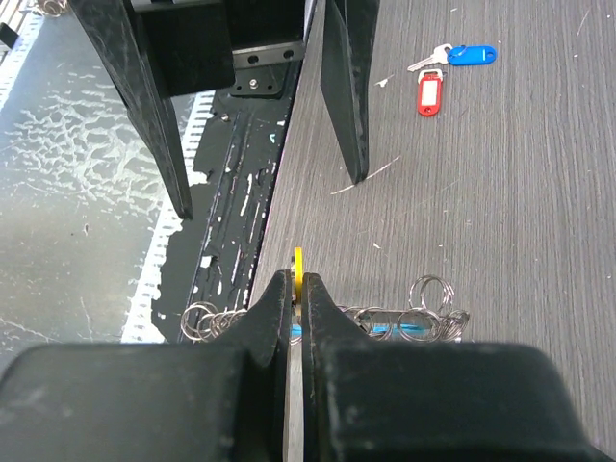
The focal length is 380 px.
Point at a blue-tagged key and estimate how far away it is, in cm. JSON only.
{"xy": [474, 55], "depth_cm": 39.8}
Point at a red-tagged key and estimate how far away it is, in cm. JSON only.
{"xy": [430, 79], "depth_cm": 39.9}
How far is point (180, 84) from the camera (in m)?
0.196
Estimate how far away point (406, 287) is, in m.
0.339
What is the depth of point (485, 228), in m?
0.339
